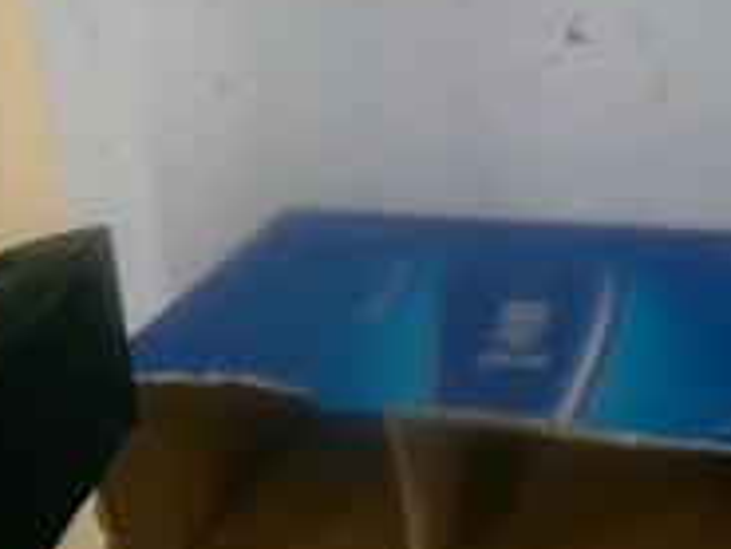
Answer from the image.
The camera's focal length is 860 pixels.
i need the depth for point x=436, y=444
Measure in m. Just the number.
0.283

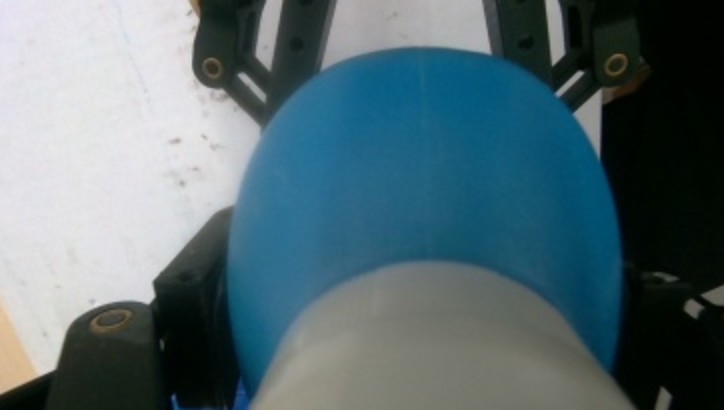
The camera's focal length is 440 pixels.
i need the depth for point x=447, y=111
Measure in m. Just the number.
0.080

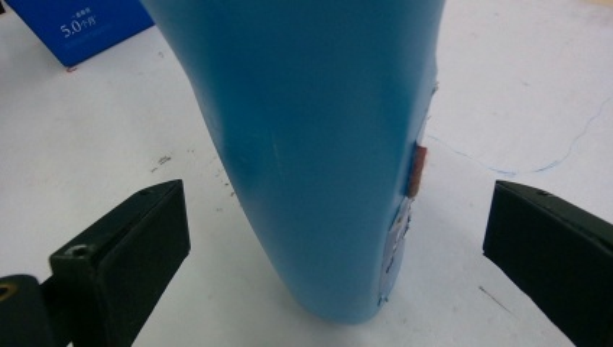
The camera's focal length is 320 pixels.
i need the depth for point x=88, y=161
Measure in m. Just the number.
0.234

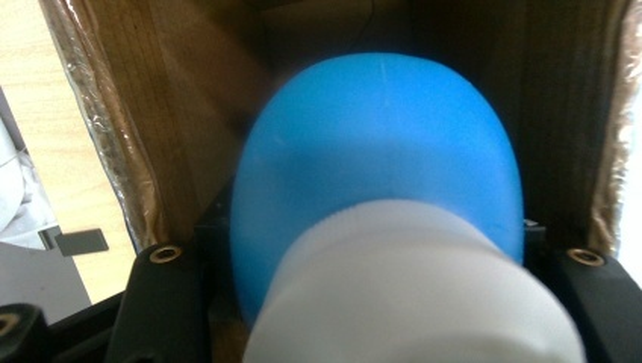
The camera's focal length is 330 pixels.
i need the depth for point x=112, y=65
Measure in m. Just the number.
0.066

